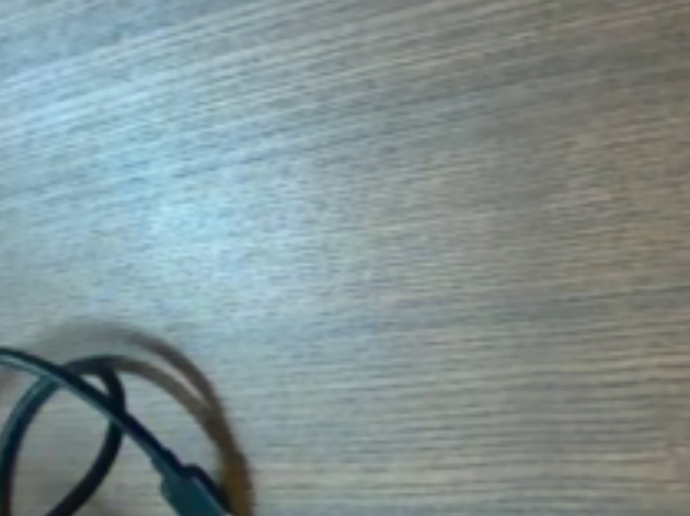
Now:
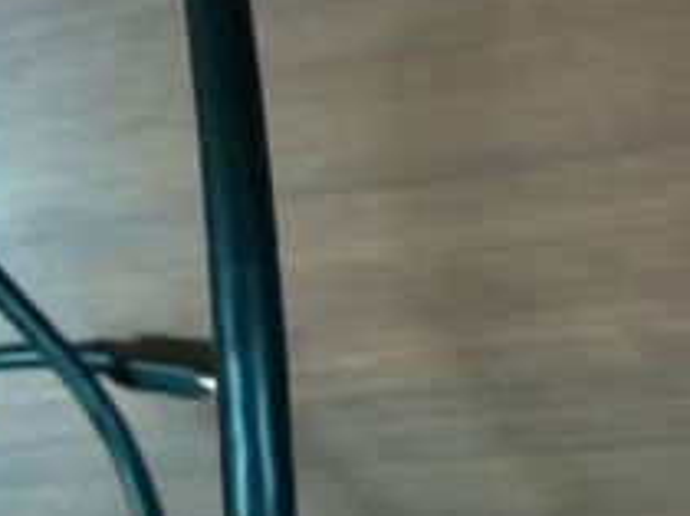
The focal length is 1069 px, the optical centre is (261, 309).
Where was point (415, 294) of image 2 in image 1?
[484, 422]
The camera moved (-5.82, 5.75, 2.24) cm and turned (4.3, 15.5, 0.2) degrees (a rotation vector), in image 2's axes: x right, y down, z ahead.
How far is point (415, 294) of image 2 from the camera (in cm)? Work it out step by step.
Same point in image 1: (484, 422)
Lens distortion: small
Corrected for the turn = (484, 422) rotated by (-4.3, -15.5, -0.2) degrees = (193, 501)
Parallax in x = 193 - 415 = -222 px
Pixels from centre = 193 - 261 = -68 px
Depth = (focal length × move right - pixels from centre × move ahead) / parallax = (1069 × (-5.82) - (-68) × 2.24) / (-222) = (-6221.58 - (-152.32)) / (-222) = -6069.26 / (-222) = 27.3 cm
